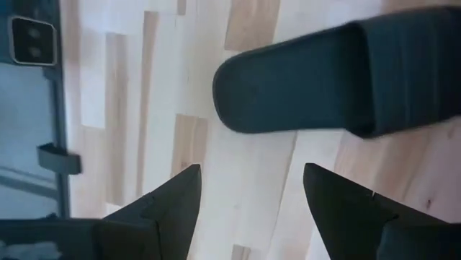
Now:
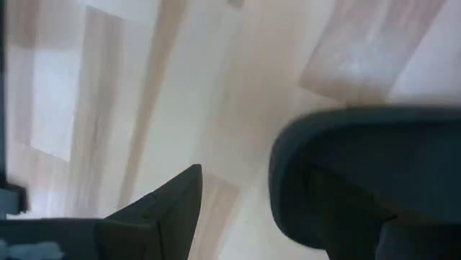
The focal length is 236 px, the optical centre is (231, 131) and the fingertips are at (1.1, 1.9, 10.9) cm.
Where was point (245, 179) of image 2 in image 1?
[209, 112]
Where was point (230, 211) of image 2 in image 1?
[206, 137]
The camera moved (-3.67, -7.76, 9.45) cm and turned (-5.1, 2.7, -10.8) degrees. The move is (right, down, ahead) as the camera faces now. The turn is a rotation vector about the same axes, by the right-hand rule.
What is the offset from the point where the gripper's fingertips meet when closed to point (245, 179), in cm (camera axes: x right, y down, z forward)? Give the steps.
Match in image 1: (209, 112)
Lens distortion: small
Corrected for the turn = (209, 112) rotated by (5.1, -2.7, 10.8) degrees = (203, 86)
Disparity in y = 86 - 179 = -93 px
Pixels from centre = 86 - 131 = -45 px
Depth = (focal length × move down - pixels from centre × move ahead) / disparity = (236 × (-7.76) - (-45) × 9.45) / (-93) = (-1831.36 - (-425.25)) / (-93) = -1406.11 / (-93) = 15.1 cm
Right of the camera = (x - centre x) × depth / focal length = (245 - 231) × 15.1 / 236 = 0.9 cm
Down from the camera = (y - centre y) × depth / focal length = (179 - 131) × 15.1 / 236 = 3.1 cm
From the fingertips = (right, down, depth) - fingertips = (0.9, 3.1, 15.1) - (1.1, 1.9, 10.9) = (-0.2, 1.2, 4.2) cm
Would closing now pinch that exact spot? no
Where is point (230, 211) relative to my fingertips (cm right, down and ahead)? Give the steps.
Match in image 1: (206, 137)
Lens distortion: small
Corrected for the turn = (206, 137) rotated by (5.1, -2.7, 10.8) degrees = (196, 110)
Disparity in y = 110 - 211 = -101 px
Pixels from centre = 110 - 131 = -21 px
Depth = (focal length × move down - pixels from centre × move ahead) / disparity = (236 × (-7.76) - (-21) × 9.45) / (-101) = (-1831.36 - (-198.45)) / (-101) = -1632.91 / (-101) = 16.2 cm
Right of the camera = (x - centre x) × depth / focal length = (230 - 231) × 16.2 / 236 = -0.1 cm
Down from the camera = (y - centre y) × depth / focal length = (211 - 131) × 16.2 / 236 = 5.5 cm
From the fingertips = (right, down, depth) - fingertips = (-0.1, 5.5, 16.2) - (1.1, 1.9, 10.9) = (-1.2, 3.6, 5.3) cm
Would closing now pinch that exact spot? no
